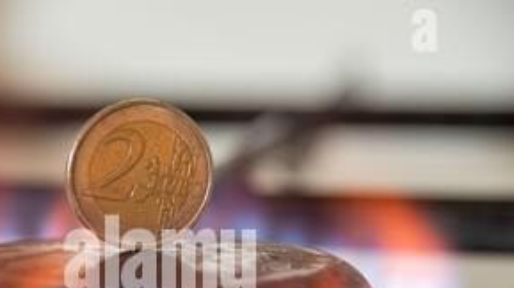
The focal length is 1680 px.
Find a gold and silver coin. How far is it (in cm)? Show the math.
Position in the image: (139, 169)
Endpoints: (66, 180), (210, 160)
Span in the image = sqrt((210 - 66)^2 + (180 - 160)^2) = 145 px
Physical span ≈ 2.7 cm
Depth = focal length * physical span / span in the image = 1680 * 2.7 / 145 = 31.3 cm
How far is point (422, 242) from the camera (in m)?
0.357
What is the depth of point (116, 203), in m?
0.308
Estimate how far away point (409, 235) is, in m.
0.357
